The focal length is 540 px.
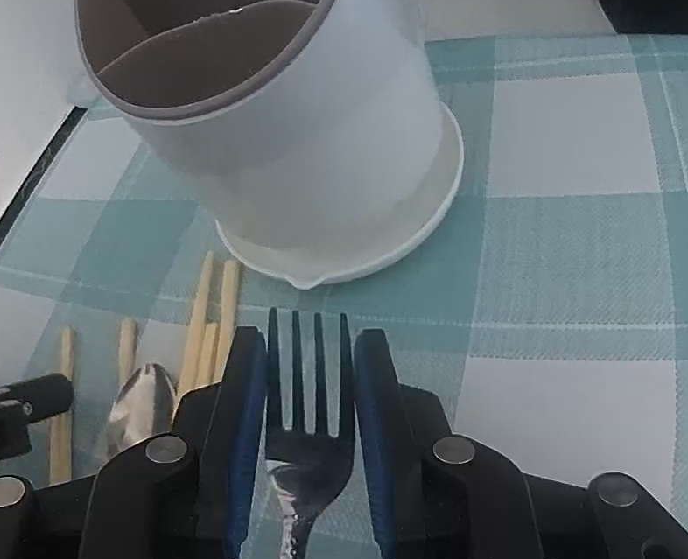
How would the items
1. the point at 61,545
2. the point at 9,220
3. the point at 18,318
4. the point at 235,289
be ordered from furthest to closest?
the point at 9,220 → the point at 18,318 → the point at 235,289 → the point at 61,545

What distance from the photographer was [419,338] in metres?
0.197

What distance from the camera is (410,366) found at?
0.192 metres

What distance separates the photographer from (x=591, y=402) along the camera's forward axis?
0.163 meters

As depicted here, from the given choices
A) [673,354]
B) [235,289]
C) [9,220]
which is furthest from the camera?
[9,220]

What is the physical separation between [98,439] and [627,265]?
0.228m

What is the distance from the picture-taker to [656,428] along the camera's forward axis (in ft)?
0.489

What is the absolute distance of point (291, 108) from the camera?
5.56 inches

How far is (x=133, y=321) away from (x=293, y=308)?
84mm

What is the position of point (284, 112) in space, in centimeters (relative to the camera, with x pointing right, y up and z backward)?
(-1.6, 4.5, -14.2)

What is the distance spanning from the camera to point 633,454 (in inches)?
5.84

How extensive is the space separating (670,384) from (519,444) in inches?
2.16

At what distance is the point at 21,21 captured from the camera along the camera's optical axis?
92.6 centimetres

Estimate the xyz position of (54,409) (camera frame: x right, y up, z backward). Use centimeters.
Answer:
(-12.7, -6.2, -21.3)

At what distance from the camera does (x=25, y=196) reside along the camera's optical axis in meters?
1.032

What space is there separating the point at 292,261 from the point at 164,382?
0.076 metres

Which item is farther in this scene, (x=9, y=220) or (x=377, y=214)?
(x=9, y=220)

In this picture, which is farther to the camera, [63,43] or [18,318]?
[63,43]

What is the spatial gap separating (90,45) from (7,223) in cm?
105.6

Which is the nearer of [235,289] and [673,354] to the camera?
[673,354]

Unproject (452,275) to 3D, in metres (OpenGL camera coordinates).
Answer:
(0.042, 0.001, -0.206)

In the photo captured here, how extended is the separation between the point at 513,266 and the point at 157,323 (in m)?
0.158

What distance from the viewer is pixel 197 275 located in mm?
249
